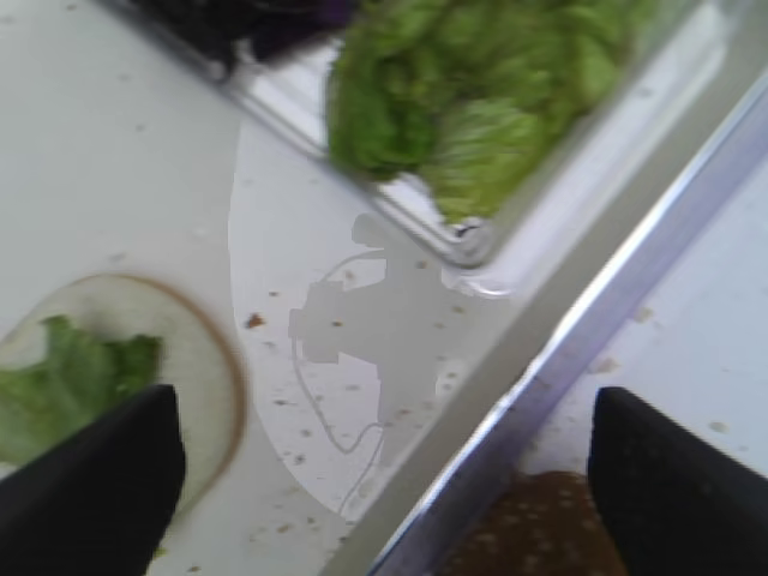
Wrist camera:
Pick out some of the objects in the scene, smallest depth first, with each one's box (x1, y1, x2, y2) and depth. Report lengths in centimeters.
1. brown round object: [437, 472, 628, 576]; 16.0 cm
2. clear plastic tray: [230, 0, 746, 269]; 16.7 cm
3. green lettuce leaf: [0, 317, 161, 466]; 19.8 cm
4. green lettuce leaf: [326, 0, 660, 222]; 20.1 cm
5. metal bar: [368, 77, 768, 576]; 22.6 cm

